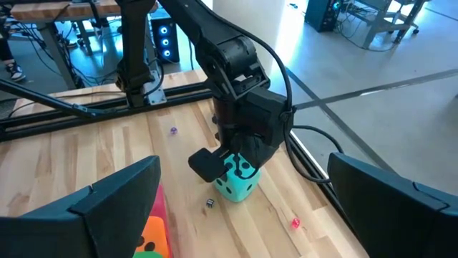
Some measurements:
How long is a straight line from the fingertips to the teal die seen at (x=237, y=181) (inches)? Round it.
Answer:
The distance from the fingertips to the teal die seen at (x=237, y=181) is 14 inches.
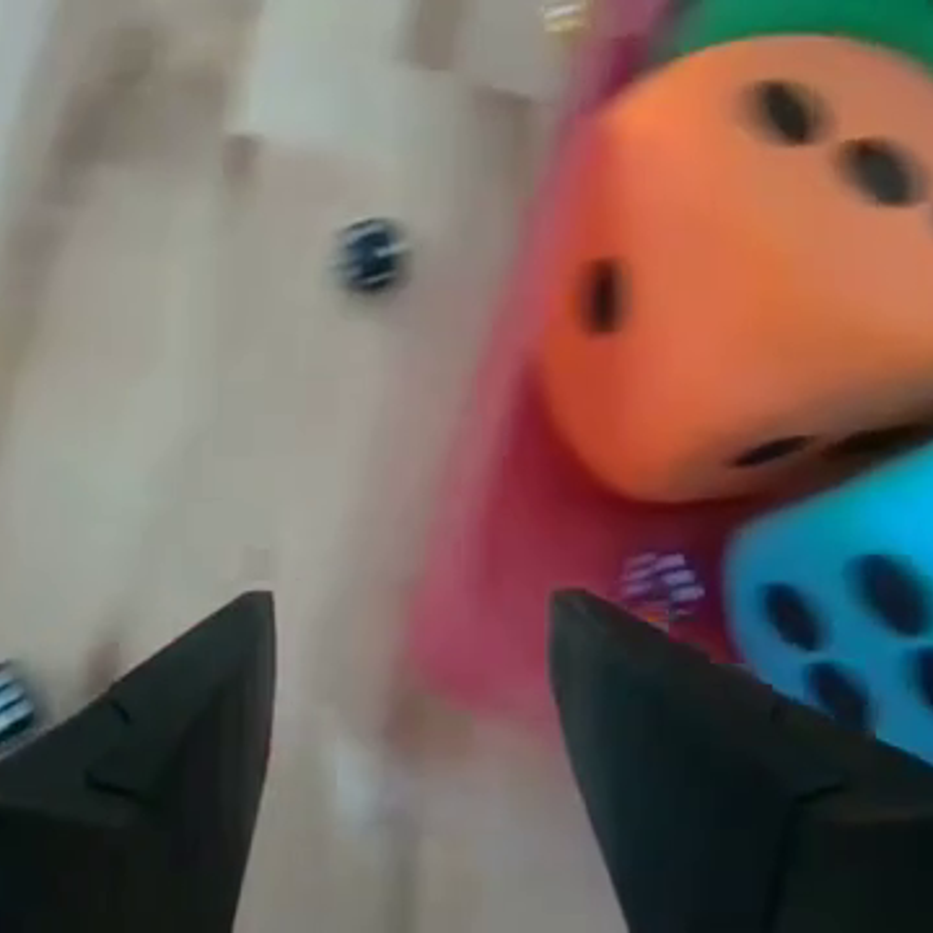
How long is a straight line from the fingertips to the orange die seen at (x=791, y=247) (inches)? Round it.
Answer:
The distance from the fingertips to the orange die seen at (x=791, y=247) is 4 inches.
